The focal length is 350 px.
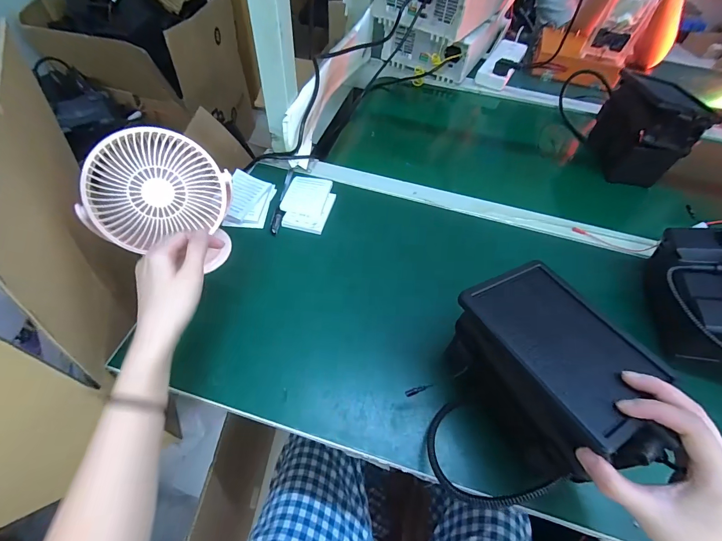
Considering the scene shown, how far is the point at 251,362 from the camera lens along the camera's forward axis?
41.0 centimetres

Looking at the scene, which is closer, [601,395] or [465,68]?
[601,395]

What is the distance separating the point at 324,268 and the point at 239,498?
1.864ft

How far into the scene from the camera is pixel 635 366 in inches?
11.99

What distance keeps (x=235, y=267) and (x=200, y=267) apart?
0.438 ft

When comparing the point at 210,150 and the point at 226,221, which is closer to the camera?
the point at 226,221

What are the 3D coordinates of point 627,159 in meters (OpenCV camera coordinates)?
(0.476, -0.199, 0.622)

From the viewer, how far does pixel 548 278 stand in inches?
14.46

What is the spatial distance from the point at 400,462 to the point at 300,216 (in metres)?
0.365

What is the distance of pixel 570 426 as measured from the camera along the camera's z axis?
273 mm

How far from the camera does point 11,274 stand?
1.010 feet

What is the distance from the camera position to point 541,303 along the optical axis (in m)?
0.340

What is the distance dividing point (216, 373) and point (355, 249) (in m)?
0.267

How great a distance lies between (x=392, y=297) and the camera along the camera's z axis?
1.641ft

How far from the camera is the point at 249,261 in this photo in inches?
19.60

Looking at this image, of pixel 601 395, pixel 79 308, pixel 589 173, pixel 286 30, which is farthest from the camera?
pixel 589 173

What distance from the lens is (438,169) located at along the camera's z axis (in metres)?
1.033

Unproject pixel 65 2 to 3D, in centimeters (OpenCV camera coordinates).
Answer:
(-106.0, -96.4, 125.1)

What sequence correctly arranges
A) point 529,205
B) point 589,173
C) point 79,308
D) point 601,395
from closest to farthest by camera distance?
point 601,395, point 79,308, point 589,173, point 529,205

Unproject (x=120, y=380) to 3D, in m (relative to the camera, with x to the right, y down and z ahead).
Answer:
(-0.213, 0.097, 0.309)

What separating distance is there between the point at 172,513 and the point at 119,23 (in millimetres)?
1417

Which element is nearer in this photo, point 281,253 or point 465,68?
point 281,253

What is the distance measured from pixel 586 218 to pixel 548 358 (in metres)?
0.586
